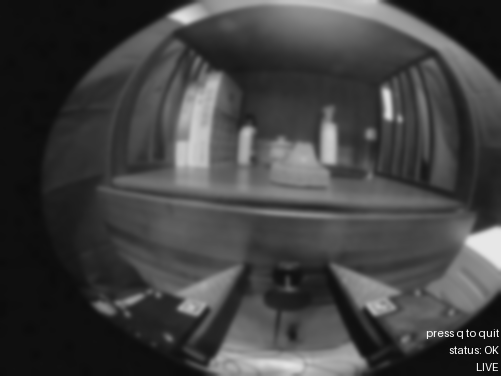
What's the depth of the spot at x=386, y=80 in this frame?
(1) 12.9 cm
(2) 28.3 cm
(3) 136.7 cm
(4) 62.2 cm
2
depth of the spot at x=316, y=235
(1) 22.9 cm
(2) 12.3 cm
2
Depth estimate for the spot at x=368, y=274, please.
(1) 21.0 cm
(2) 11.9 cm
2
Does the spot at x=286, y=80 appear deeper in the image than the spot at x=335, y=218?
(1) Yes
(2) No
1
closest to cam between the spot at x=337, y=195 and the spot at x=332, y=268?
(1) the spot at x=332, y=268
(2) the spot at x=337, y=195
1
